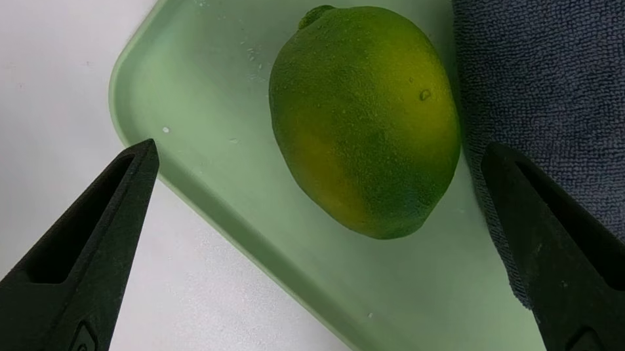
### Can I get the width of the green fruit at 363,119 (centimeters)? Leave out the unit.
5.7

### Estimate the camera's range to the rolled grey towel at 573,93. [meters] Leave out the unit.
0.133

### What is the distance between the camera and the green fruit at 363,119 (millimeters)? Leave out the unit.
125

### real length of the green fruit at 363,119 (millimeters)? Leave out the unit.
80

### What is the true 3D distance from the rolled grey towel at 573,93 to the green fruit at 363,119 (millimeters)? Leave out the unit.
69

